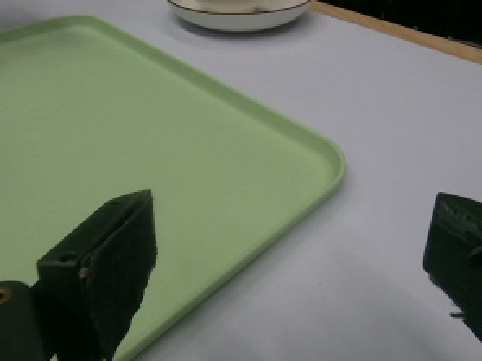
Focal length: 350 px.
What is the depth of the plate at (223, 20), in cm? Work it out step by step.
Physical size ~ 12.8 cm
Opposite edges: (179, 16), (297, 16)
Apparent size = 297 - 179 = 118 px
Depth = focal length * physical size / apparent size = 350 * 12.8 / 118 = 38.0 cm
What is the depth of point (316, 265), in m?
0.185
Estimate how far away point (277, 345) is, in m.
0.156
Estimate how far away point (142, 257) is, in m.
0.088
